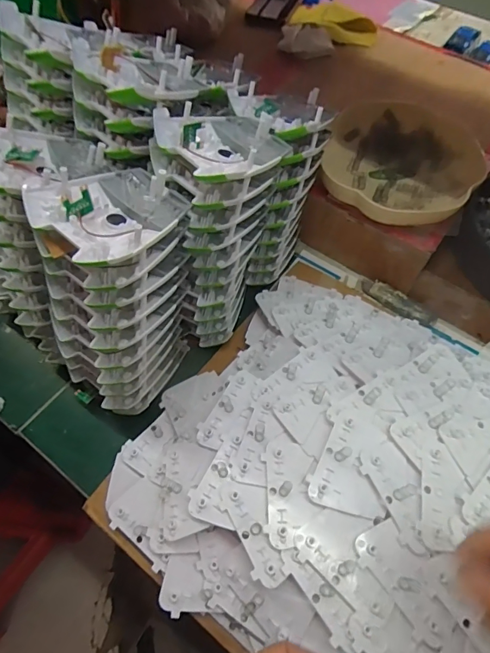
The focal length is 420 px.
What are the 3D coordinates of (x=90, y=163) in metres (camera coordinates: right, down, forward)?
(-0.144, -0.152, 0.389)

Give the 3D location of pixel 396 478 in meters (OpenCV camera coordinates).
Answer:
(0.126, 0.127, 0.349)

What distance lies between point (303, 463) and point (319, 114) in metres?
0.33

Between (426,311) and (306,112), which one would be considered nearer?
(306,112)

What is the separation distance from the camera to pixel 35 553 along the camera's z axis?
88.1cm

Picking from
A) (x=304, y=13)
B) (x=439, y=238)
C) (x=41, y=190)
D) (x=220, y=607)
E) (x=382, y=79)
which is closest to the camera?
(x=41, y=190)

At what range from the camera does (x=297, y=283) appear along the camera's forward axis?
0.54 metres

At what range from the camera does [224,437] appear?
1.278 ft

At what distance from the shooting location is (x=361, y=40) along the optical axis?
28.30 inches

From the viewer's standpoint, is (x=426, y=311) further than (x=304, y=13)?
No

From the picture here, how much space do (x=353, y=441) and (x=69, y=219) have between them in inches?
11.64

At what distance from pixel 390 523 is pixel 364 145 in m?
0.46

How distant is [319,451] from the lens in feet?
1.20

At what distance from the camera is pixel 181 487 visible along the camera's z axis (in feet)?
1.26

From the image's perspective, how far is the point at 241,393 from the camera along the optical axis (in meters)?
0.41

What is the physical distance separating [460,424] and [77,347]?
36.8 cm

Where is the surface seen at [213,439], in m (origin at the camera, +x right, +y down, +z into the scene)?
(-0.030, 0.106, 0.391)

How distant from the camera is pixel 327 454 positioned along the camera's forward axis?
1.181ft

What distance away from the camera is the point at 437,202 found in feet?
1.68

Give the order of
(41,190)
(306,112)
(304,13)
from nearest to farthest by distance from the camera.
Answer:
(41,190), (306,112), (304,13)

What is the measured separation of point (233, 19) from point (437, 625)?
890 mm

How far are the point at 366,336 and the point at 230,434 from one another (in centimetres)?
18.2

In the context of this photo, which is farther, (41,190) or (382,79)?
(382,79)
